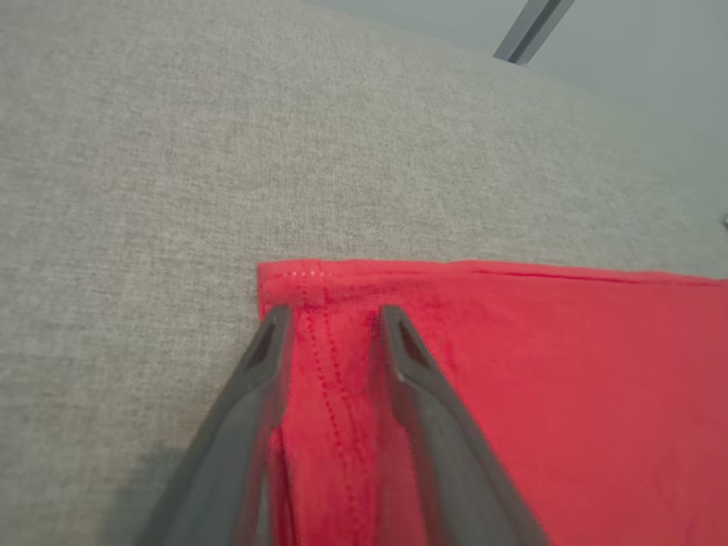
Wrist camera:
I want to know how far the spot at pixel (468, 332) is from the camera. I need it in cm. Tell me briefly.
11.8cm or so.
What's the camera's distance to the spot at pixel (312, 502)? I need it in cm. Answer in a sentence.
The camera is 8.2cm from the spot at pixel (312, 502).
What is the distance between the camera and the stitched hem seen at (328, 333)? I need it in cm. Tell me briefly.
Depth: 10.3cm.
